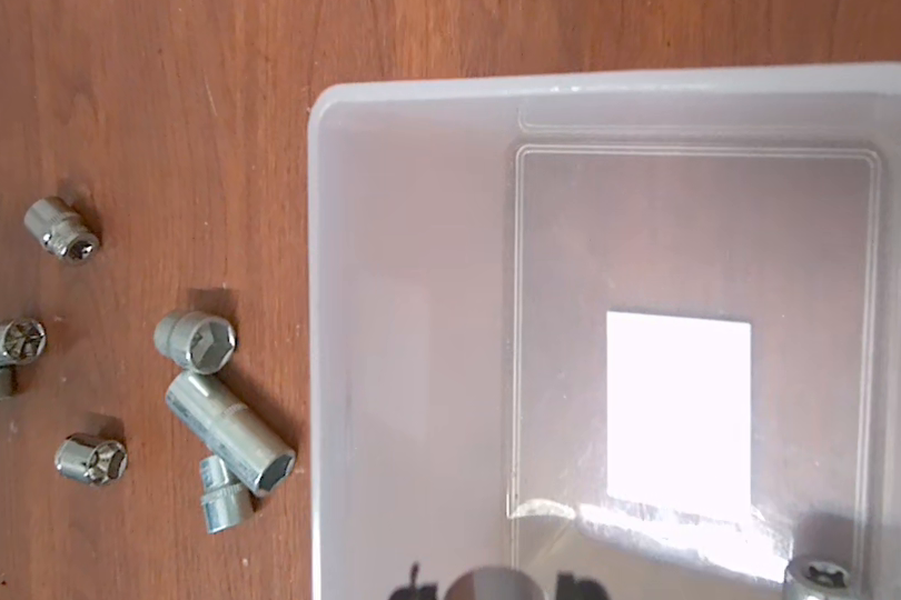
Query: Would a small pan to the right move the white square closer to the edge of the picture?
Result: No.
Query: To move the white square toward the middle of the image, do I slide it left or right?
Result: Left.
